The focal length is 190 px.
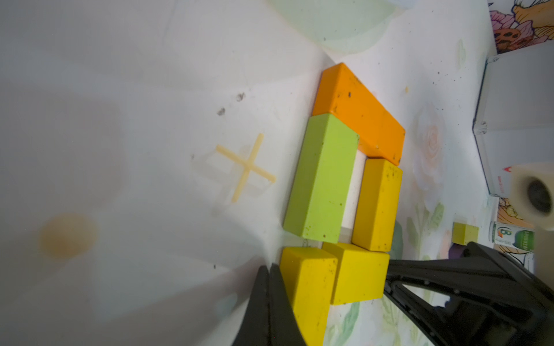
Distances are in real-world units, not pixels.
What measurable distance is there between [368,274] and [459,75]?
12.53 inches

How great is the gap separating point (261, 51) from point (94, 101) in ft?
0.218

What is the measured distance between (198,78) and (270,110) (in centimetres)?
3.5

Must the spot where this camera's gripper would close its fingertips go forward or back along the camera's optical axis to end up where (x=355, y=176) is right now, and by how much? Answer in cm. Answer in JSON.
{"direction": "forward", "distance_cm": 4.4}

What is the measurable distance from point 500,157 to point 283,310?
507 mm

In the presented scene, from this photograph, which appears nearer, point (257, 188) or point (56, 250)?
point (56, 250)

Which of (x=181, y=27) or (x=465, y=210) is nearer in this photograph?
(x=181, y=27)

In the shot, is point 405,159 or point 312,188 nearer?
point 312,188

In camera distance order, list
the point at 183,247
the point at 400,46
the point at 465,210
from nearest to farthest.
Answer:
the point at 183,247, the point at 400,46, the point at 465,210

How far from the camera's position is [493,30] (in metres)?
0.403

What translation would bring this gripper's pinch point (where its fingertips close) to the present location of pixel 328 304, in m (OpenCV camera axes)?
(0.031, 0.019, 0.010)

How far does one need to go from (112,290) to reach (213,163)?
2.02 inches

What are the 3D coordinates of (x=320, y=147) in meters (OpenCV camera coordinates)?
(0.025, -0.009, 0.098)

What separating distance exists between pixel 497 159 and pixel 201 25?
533 mm

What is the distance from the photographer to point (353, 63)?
132mm

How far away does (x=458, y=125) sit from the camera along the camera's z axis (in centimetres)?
28.5

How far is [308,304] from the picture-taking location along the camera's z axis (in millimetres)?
97

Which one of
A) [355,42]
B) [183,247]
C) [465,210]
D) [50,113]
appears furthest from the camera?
[465,210]

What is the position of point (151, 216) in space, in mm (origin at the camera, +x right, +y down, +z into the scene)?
(-42, 16, 69)

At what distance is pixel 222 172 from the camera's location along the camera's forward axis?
3.26 inches

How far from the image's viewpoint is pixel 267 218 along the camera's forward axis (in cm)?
9.7

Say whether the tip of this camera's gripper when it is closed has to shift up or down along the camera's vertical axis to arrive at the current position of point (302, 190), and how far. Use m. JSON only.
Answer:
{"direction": "up", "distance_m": 0.040}

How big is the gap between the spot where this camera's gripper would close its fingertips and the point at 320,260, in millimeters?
27

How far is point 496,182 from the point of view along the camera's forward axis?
1.344 feet

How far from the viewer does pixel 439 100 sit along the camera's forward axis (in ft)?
0.766

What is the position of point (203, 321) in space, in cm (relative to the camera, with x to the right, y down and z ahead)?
(-2.8, 6.0, 8.1)

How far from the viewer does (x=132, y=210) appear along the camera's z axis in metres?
0.065
